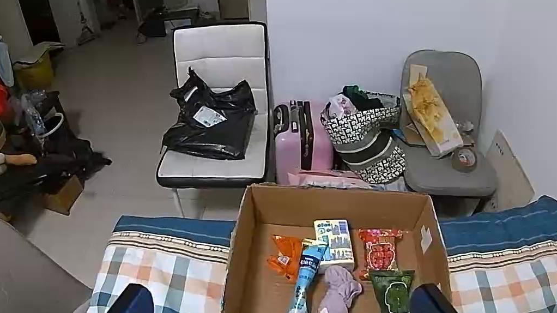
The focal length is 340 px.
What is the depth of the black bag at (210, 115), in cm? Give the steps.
Actual size ≈ 30.1 cm
Endpoints: (180, 109), (252, 125)
Size in the image = √((252 - 180)² + (125 - 109)²) = 74 px
Depth = focal length · actual size / size in the image = 340 · 30.1 / 74 = 138.3 cm
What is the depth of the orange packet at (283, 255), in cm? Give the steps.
Actual size ≈ 6.6 cm
Endpoints: (280, 273), (287, 236)
Size in the image = √((287 - 280)² + (273 - 236)²) = 38 px
Depth = focal length · actual size / size in the image = 340 · 6.6 / 38 = 59.1 cm
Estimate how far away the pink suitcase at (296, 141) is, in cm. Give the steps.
Actual size ≈ 20.2 cm
Endpoints: (274, 143), (329, 139)
Size in the image = √((329 - 274)² + (143 - 139)²) = 55 px
Depth = focal length · actual size / size in the image = 340 · 20.2 / 55 = 124.9 cm
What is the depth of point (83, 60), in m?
2.956
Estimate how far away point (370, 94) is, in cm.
132.8
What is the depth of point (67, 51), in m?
3.222
